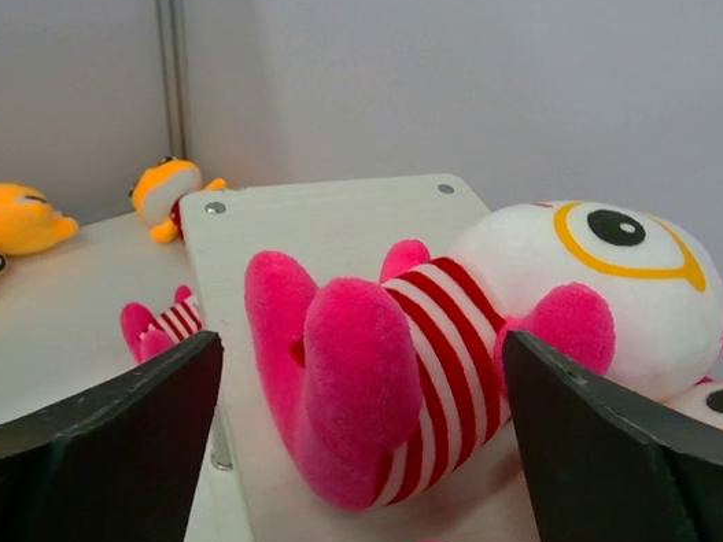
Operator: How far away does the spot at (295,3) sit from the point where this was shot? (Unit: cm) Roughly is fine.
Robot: 58
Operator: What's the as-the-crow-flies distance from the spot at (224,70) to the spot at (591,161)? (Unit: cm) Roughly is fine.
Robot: 55
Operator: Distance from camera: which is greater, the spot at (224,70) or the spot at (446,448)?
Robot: spot at (224,70)
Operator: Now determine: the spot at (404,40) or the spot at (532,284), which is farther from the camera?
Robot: spot at (404,40)
